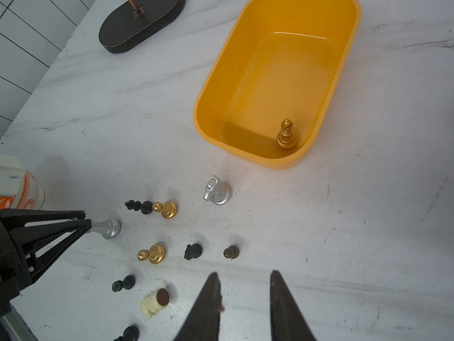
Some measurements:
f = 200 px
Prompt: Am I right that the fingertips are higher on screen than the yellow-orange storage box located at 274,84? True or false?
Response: false

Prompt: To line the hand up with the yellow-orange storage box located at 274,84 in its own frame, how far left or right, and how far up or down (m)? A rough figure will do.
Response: 0.05 m right; 0.06 m up

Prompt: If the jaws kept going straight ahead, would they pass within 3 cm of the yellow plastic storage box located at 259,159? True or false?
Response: true

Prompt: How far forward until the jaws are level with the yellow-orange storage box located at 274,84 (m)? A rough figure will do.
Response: 0.28 m

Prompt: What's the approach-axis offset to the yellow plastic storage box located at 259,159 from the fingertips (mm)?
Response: 145 mm

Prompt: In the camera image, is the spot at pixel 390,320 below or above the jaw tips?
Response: below

